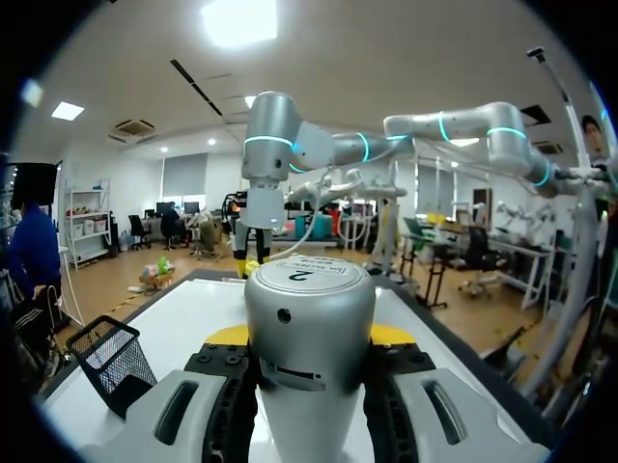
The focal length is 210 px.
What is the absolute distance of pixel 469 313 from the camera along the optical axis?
1.62 m

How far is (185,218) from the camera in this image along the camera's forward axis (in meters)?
4.11

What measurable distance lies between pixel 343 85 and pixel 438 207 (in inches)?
132.65

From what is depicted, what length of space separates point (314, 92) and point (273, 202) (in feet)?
9.15

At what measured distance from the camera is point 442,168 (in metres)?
3.90

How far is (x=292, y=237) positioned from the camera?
5.004 ft

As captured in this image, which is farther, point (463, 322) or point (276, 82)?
point (276, 82)

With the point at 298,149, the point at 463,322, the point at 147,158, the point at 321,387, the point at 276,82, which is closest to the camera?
the point at 321,387

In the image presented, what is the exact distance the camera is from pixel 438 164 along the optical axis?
3.88m

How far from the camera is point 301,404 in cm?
6.5

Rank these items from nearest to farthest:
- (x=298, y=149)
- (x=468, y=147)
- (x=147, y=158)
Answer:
(x=298, y=149) → (x=468, y=147) → (x=147, y=158)

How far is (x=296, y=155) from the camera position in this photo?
40.9 cm

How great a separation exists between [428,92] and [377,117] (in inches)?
48.18

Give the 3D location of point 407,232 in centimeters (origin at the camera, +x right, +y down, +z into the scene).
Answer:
(115.0, -7.2, 232.4)

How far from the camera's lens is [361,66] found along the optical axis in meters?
1.63

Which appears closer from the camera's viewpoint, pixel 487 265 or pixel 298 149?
pixel 298 149

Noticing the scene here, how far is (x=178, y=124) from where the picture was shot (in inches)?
111.66

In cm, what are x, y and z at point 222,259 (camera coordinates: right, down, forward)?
(-165.8, 38.4, 344.5)

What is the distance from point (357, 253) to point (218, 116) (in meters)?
3.94

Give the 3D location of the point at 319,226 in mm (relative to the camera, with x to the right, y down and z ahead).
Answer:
(37, -92, 1485)

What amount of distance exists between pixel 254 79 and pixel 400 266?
9.998 ft

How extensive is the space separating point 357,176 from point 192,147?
15.009ft

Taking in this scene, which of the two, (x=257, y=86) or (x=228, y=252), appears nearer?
(x=257, y=86)
